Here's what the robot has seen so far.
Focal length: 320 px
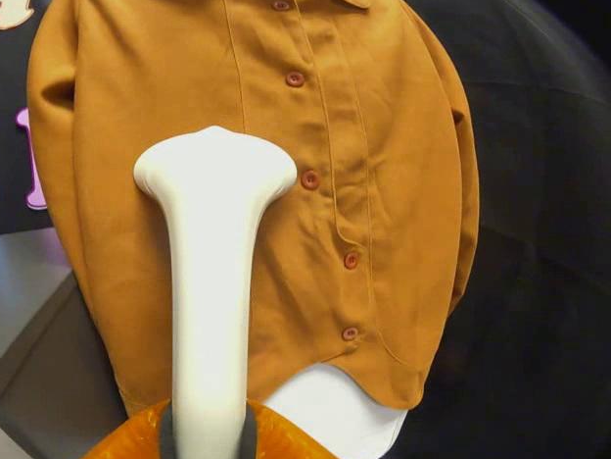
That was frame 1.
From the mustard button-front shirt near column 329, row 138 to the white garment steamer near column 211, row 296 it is nineteen centimetres.
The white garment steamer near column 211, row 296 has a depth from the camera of twelve centimetres.
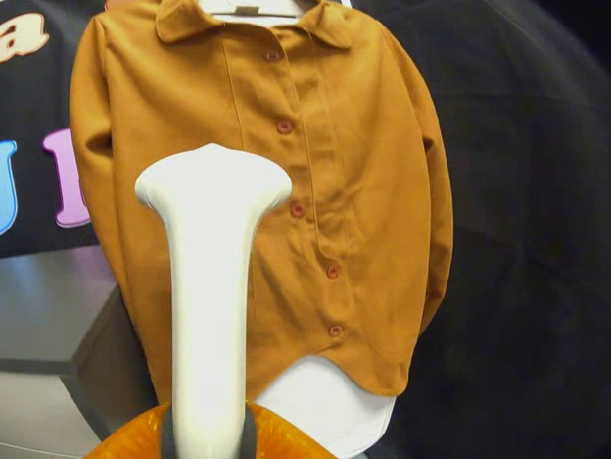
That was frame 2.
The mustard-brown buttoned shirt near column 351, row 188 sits thirty-five centimetres from the camera.
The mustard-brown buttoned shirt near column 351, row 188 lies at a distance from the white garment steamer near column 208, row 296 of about twenty-six centimetres.
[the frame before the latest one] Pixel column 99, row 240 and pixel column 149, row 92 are thirteen centimetres apart.
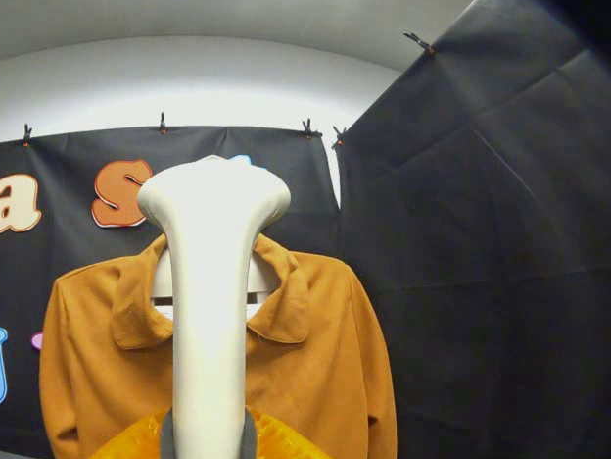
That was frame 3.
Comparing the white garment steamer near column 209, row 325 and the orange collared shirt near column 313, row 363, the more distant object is the orange collared shirt.
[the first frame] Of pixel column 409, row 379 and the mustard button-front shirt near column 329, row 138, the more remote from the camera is pixel column 409, row 379.
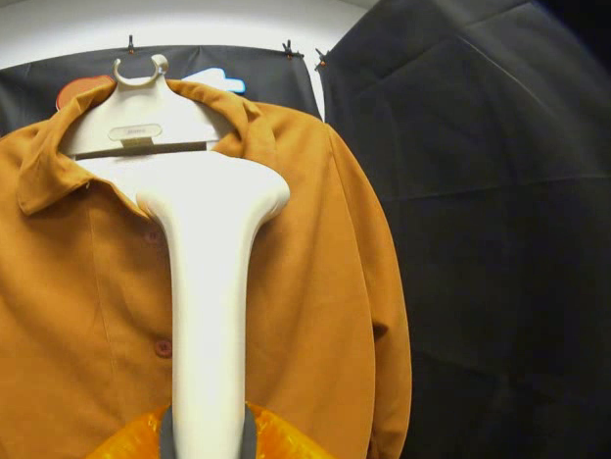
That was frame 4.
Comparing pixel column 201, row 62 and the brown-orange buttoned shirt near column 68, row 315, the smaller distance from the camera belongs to the brown-orange buttoned shirt near column 68, row 315.
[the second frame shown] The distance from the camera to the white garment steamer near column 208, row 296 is twelve centimetres.
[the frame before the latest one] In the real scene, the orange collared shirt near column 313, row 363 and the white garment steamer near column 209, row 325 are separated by twenty-seven centimetres, point to point.
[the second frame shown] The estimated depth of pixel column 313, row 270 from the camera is thirty-four centimetres.
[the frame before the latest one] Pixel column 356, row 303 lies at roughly forty-one centimetres from the camera.
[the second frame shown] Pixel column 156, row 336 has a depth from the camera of twenty-nine centimetres.
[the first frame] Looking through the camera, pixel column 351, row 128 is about twenty-six centimetres away.
